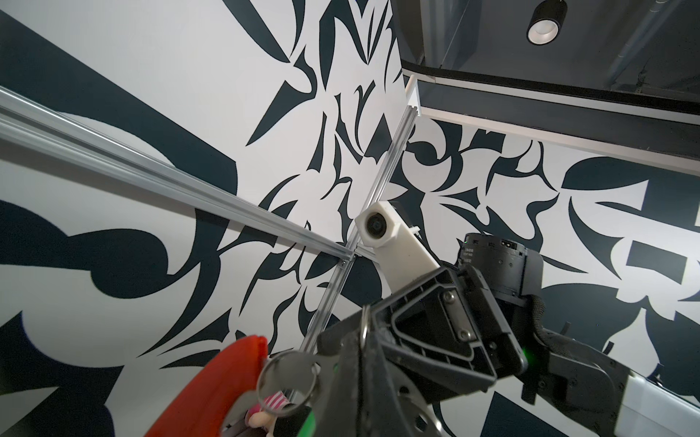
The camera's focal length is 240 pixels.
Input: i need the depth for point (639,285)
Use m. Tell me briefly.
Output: Relative to the camera, point (639,285) sits at a depth of 0.56 meters.
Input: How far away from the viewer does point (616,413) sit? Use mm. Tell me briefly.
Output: The distance between the lens and point (616,413) is 189 millimeters.
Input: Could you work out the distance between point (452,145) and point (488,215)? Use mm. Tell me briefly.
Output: A string stretched from point (452,145) to point (488,215) would measure 240 millimeters.
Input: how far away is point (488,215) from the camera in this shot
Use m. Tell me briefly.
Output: The distance from the camera to point (488,215) is 0.70 meters.
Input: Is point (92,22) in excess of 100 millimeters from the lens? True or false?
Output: True.
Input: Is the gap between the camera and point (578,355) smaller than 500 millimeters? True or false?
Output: True.
